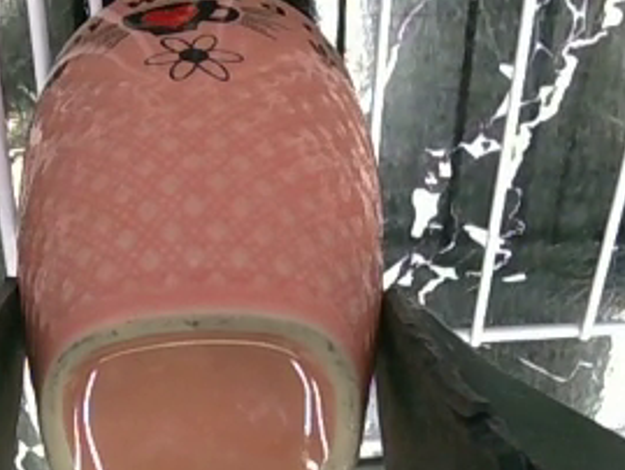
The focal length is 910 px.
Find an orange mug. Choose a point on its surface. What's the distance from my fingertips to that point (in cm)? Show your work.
Where the fingertips would meet: at (203, 319), depth ≈ 14.9 cm
Orange mug: at (203, 210), depth ≈ 12.3 cm
Forward = object depth − fingertip depth = 12.3 − 14.9 = -2.6 cm
Right of the fingertips ≈ 0.0 cm
Down from the fingertips ≈ -1.8 cm
Distance = √(forward² + right² + down²) = √((-2.6)² + 0.0² + (-1.8)²) = 3.2 cm
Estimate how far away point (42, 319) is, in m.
0.12
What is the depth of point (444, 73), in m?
0.22
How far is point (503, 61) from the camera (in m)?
0.22
